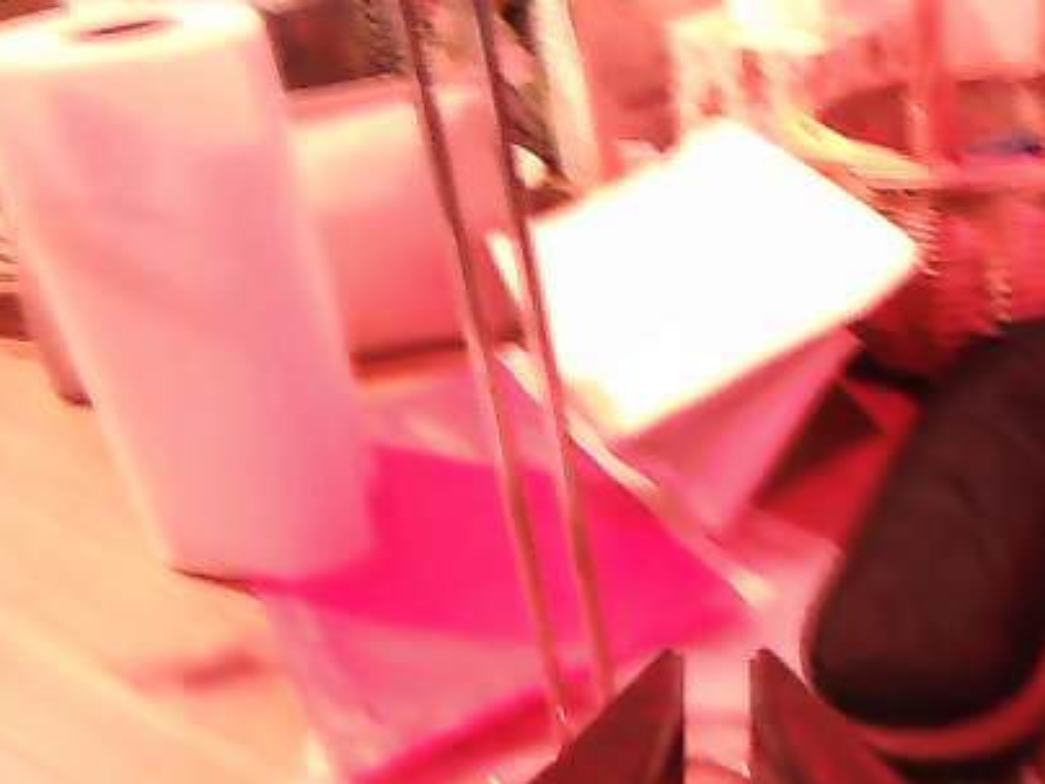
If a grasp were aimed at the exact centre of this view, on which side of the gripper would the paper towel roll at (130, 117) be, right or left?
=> left
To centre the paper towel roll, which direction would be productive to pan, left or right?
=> left
